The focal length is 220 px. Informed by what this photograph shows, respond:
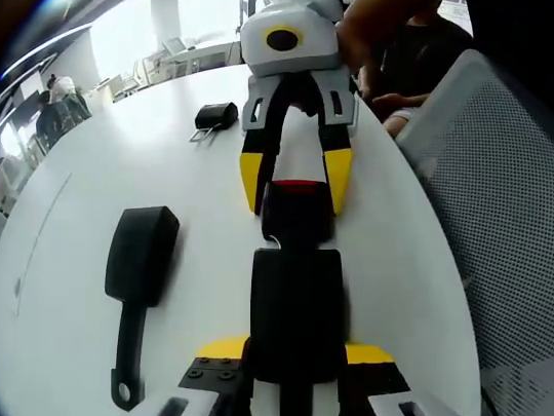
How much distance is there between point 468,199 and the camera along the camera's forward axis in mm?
157

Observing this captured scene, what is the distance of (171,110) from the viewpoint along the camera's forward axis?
1.119 ft

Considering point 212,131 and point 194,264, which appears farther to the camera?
point 212,131

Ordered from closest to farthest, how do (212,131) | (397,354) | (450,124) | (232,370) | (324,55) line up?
(232,370), (397,354), (324,55), (450,124), (212,131)

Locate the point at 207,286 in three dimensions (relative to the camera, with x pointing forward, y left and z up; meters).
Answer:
(0.132, 0.047, -0.050)

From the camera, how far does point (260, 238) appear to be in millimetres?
154

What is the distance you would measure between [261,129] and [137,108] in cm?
43.9

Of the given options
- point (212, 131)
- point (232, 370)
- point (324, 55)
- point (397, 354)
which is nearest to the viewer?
point (232, 370)

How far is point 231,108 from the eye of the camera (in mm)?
262

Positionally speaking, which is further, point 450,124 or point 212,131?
point 212,131

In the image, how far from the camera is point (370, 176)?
7.57 inches

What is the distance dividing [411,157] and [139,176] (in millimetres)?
330

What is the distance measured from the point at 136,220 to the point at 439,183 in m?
0.289

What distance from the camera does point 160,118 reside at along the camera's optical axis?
0.324 meters

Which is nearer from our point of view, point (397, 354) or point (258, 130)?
point (397, 354)

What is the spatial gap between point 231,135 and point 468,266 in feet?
0.960

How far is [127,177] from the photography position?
0.728 ft

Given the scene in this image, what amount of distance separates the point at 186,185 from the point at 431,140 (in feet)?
0.896

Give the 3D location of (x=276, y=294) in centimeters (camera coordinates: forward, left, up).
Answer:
(9.8, 0.1, -4.1)

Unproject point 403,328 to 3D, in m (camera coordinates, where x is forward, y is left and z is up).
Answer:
(0.105, -0.080, -0.074)

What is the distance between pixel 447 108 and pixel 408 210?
0.144m

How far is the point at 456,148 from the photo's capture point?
17.0 centimetres

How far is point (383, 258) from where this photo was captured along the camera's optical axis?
13.8 cm
